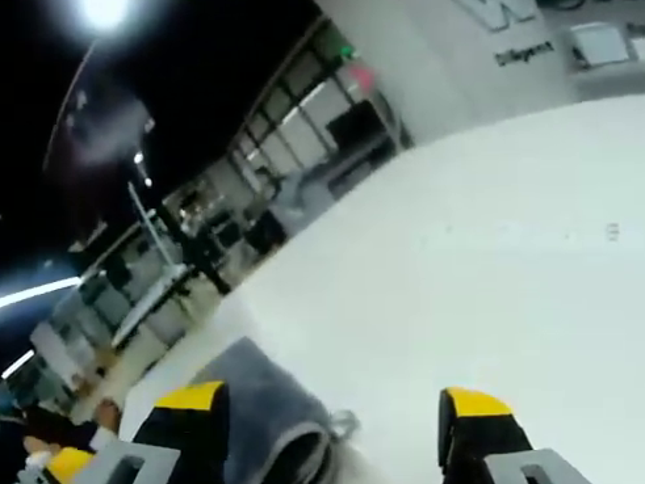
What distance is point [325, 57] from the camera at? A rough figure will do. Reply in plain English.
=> 320 cm.
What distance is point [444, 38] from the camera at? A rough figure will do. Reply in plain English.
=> 173 cm.
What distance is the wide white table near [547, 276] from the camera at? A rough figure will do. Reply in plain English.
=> 17 cm.
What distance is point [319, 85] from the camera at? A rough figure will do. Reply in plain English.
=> 360 cm.
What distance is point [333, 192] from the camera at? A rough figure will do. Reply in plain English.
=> 222 cm.
